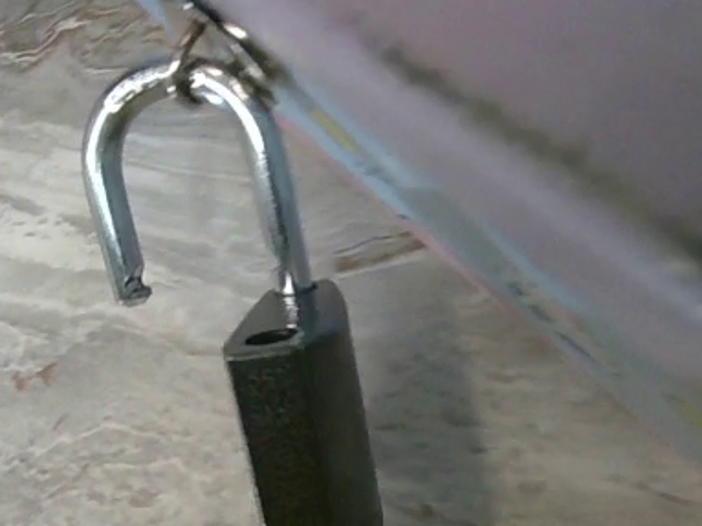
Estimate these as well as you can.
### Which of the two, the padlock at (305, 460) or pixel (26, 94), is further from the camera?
pixel (26, 94)

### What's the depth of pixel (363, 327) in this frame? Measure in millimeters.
113 mm

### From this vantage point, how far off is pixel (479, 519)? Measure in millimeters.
95 mm

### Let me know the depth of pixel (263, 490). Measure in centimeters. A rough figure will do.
7 cm

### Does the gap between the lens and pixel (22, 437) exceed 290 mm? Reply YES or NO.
NO

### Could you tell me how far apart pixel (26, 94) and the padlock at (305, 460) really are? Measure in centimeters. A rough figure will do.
15 cm

